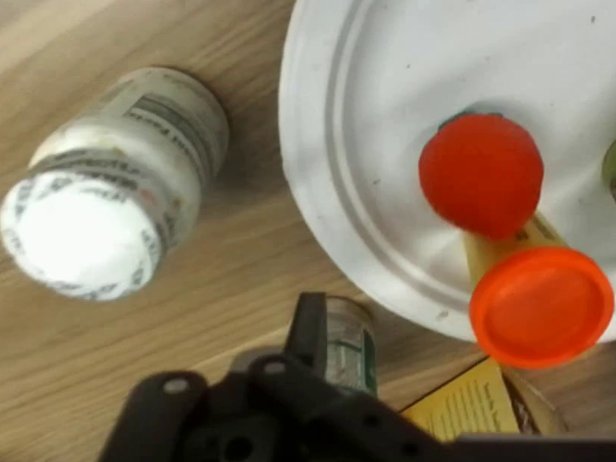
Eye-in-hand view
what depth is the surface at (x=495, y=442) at 0.093 meters
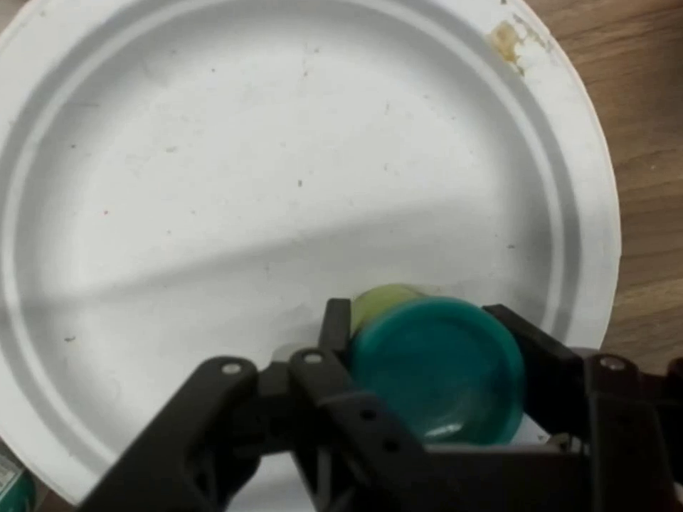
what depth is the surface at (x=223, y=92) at 0.167 meters
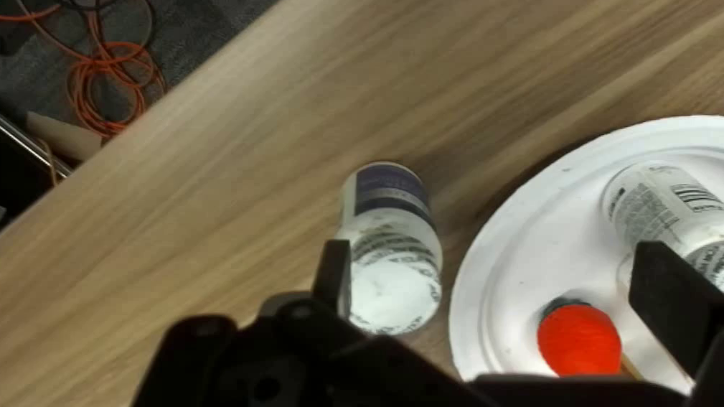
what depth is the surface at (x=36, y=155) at 1.316 meters
